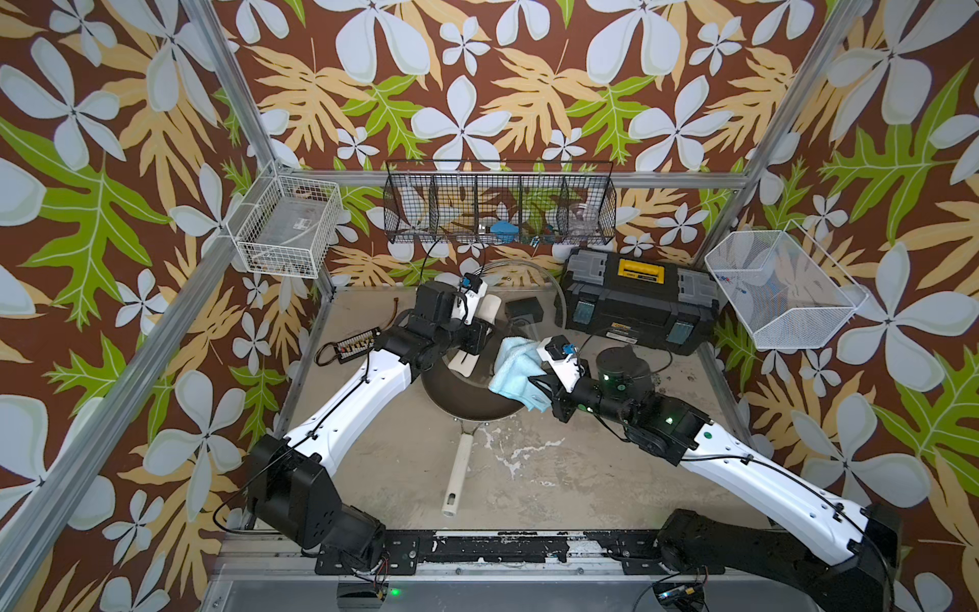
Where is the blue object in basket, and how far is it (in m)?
(506, 231), 0.966 m
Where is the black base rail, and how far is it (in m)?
(579, 552), 0.765 m
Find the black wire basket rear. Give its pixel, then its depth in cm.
(523, 202), 99.6 cm
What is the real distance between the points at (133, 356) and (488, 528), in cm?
70.1
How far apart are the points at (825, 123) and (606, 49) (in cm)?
46.8
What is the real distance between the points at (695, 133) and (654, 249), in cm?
34.7
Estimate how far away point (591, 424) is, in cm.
93.8
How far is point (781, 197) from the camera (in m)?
0.864
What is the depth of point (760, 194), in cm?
94.1
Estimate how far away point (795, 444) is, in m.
0.818
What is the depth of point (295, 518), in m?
0.421
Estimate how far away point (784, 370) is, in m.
0.848
